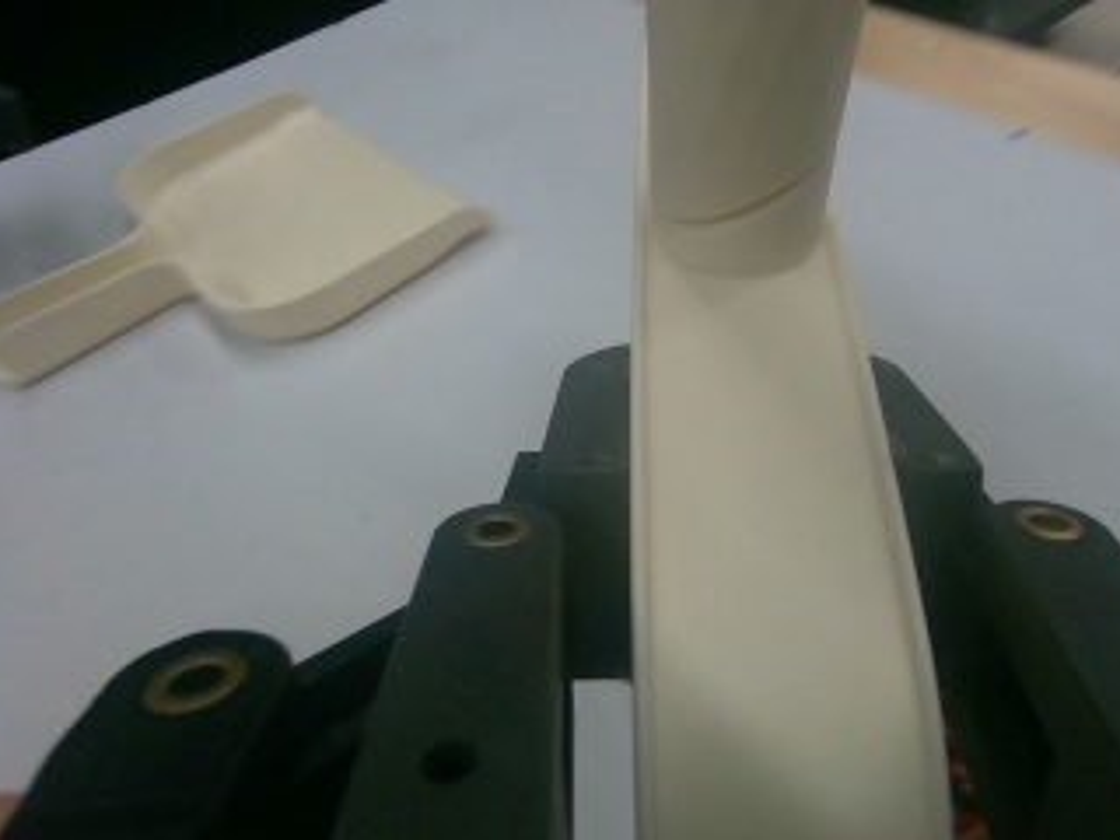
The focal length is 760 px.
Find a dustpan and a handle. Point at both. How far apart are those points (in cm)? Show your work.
Dustpan: pixel (292, 222), depth ≈ 33.2 cm
Handle: pixel (36, 327), depth ≈ 27.6 cm
Offset across the image ≈ 8.4 cm
Depth offset = 33.2 - 27.6 = 5.6 cm
Total distance = √(offset across the image² + depth offset²) = √(8.4² + 5.6²) = 10.1 cm
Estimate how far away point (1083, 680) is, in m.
0.05
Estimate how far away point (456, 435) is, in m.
0.24
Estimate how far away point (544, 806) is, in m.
0.05
